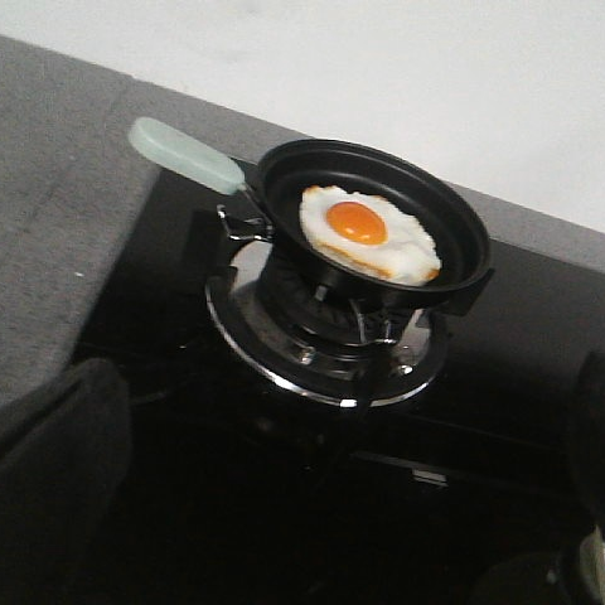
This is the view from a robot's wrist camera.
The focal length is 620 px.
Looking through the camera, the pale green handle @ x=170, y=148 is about 32.2 centimeters away.
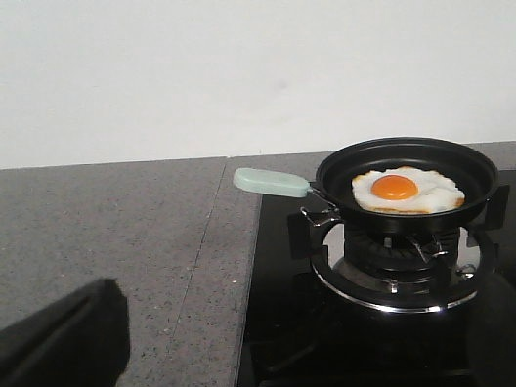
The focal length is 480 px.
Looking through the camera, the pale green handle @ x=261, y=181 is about 38.7 centimeters away.
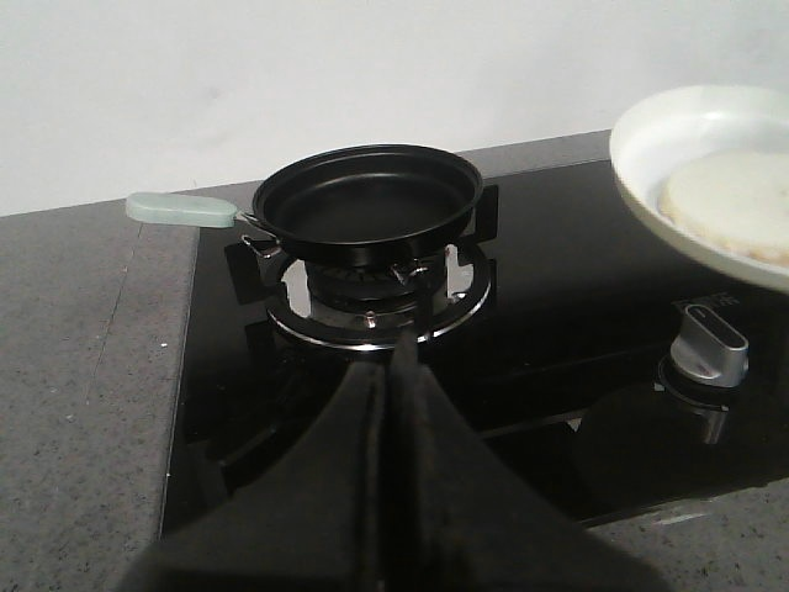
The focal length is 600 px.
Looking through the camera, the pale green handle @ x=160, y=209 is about 36.4 centimeters away.
